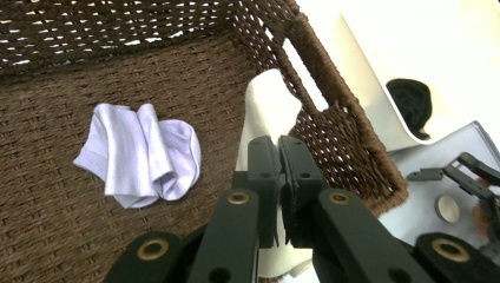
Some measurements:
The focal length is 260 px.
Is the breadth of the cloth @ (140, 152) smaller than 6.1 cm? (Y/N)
N
